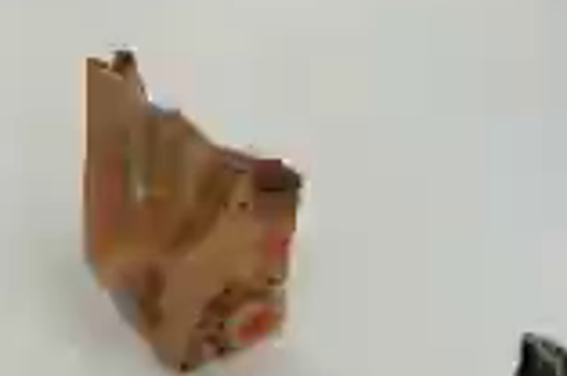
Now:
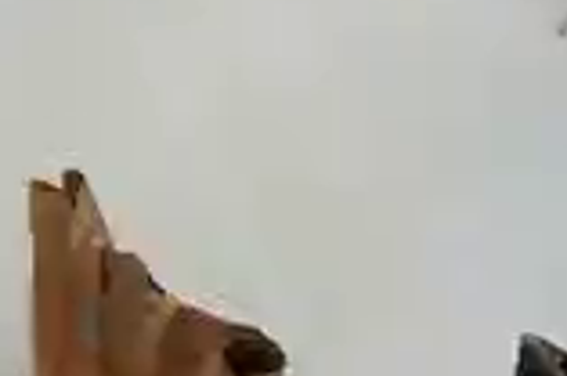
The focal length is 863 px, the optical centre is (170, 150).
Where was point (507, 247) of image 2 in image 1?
[493, 152]
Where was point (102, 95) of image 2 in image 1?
[133, 29]
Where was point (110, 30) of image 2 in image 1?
out of view
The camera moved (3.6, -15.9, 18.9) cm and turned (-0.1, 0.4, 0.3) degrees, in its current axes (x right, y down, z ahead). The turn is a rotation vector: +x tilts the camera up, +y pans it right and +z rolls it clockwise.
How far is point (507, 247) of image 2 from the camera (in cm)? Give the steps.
Match in image 1: (493, 152)
Lens distortion: small
With the camera's turn undone = (493, 152) rotated by (0.1, -0.4, -0.3) degrees = (486, 149)
Disparity in y = 149 - 247 = -98 px
Pixels from centre = 149 - 150 = -1 px
Depth = (focal length * move down - pixels from centre * move ahead) / disparity = (863 * (-15.9) - (-1) * 18.9) / (-98) = (-13721.7 - (-18.9)) / (-98) = -13702.8 / (-98) = 139.8 cm
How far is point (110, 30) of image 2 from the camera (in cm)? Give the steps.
Match in image 1: out of view, so can't triangulate
Depth: about 184.4 cm
